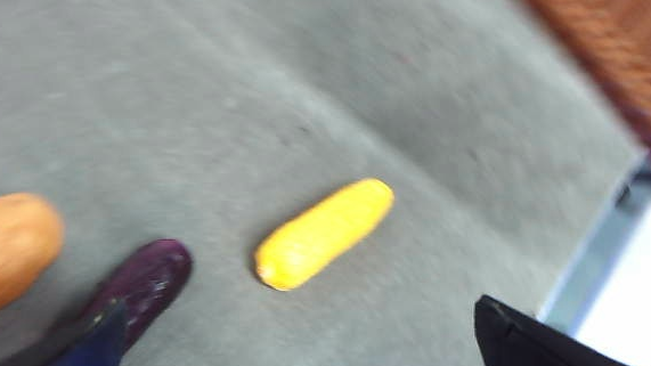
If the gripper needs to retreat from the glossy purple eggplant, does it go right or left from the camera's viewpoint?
Right
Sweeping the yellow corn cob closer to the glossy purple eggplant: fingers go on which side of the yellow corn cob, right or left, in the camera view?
Right
